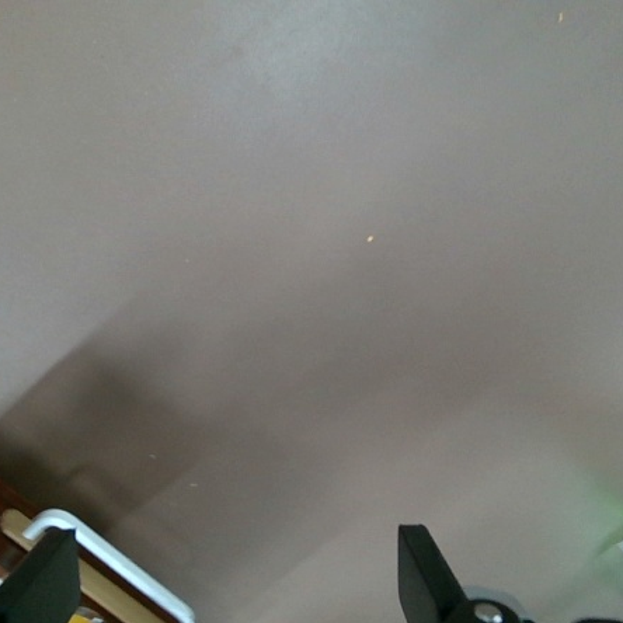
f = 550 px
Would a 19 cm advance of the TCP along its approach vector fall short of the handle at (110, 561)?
yes
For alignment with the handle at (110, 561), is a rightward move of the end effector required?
no
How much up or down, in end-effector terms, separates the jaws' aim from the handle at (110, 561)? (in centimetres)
14.9 down
